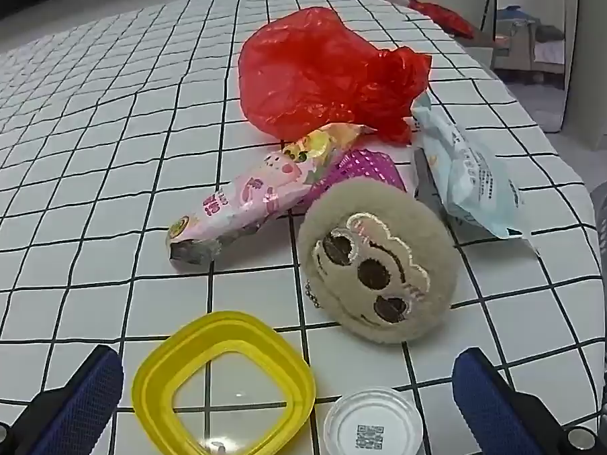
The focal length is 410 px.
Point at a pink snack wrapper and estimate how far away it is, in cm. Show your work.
Position in the image: (289, 171)
Opposite edges: (170, 257), (359, 125)
Size in the image = sqrt((359 - 170)^2 + (257 - 125)^2) = 231 px
Physical size ≈ 11.8 cm
Depth = focal length * physical size / size in the image = 410 * 11.8 / 231 = 20.9 cm
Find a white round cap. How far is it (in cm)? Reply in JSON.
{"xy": [372, 429], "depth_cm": 15.8}
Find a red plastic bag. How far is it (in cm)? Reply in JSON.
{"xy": [308, 74], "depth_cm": 26.6}
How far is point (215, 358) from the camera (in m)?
0.19
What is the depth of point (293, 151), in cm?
22.0
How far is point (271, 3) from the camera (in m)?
0.57
